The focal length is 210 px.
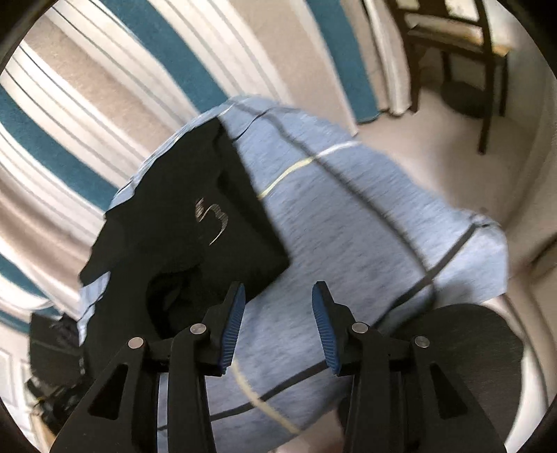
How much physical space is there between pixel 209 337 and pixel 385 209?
160mm

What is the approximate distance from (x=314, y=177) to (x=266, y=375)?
0.19m

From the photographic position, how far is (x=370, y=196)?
0.17 metres

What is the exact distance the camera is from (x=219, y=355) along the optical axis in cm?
6.6

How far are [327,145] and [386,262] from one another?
153 millimetres

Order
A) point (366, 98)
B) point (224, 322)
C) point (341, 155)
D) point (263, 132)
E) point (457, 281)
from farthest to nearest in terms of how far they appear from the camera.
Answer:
point (366, 98) → point (263, 132) → point (341, 155) → point (457, 281) → point (224, 322)

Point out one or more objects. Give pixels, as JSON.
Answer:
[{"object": "pants", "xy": [195, 244]}]

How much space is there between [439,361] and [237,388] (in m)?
0.16

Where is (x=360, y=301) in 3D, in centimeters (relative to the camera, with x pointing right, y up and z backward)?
(6.0, -4.8, -13.9)

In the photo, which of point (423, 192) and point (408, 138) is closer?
point (423, 192)

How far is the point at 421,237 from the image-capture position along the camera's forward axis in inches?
5.37

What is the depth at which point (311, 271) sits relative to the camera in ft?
0.54

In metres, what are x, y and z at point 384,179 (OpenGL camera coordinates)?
(0.102, 0.051, -0.179)

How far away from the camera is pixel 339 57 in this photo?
0.49 metres

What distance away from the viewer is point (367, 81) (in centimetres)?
57.8

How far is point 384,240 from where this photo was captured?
0.496 ft

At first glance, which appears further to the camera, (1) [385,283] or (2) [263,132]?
(2) [263,132]

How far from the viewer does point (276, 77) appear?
515 mm
